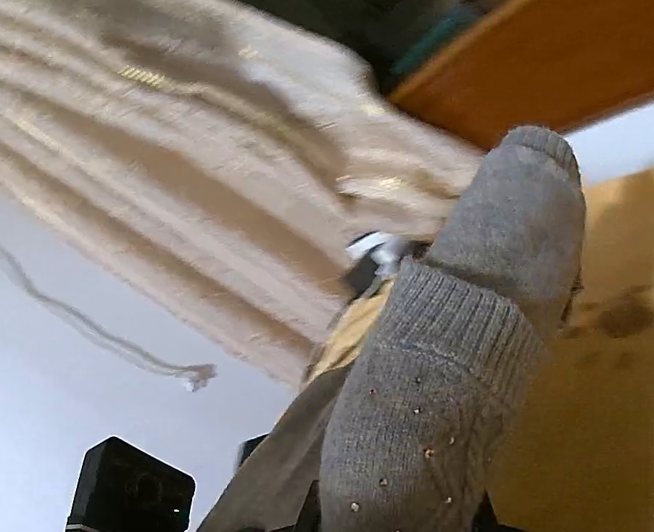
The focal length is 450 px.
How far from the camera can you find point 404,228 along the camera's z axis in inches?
16.49

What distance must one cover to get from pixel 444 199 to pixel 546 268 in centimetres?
29.3

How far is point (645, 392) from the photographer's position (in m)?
0.175

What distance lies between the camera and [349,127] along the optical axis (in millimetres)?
417

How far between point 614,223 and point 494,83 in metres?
0.143

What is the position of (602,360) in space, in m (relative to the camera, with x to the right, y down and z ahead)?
(0.156, 0.048, 0.215)

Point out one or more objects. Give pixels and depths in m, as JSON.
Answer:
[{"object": "cream striped curtain", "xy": [114, 140], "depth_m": 0.608}]

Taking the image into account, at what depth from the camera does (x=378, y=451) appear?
0.308ft

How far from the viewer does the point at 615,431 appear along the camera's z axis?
0.176 meters

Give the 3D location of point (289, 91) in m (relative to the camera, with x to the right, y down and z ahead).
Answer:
(-0.043, -0.183, 0.440)

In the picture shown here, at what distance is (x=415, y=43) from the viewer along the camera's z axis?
418mm

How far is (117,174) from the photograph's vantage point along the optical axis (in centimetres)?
63.5

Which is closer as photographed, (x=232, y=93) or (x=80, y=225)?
(x=232, y=93)

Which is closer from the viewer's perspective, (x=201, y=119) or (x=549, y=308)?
(x=549, y=308)

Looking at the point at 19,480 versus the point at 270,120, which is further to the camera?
the point at 19,480

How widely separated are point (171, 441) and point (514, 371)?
3.706ft

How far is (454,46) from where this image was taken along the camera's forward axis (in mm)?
318

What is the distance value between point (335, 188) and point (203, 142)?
0.491ft
